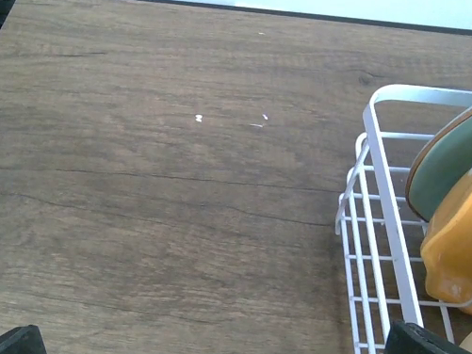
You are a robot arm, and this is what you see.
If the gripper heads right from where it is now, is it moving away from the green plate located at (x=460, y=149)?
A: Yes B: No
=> B
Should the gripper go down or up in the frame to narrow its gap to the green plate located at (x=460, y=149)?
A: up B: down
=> A
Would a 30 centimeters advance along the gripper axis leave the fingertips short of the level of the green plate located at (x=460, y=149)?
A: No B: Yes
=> A
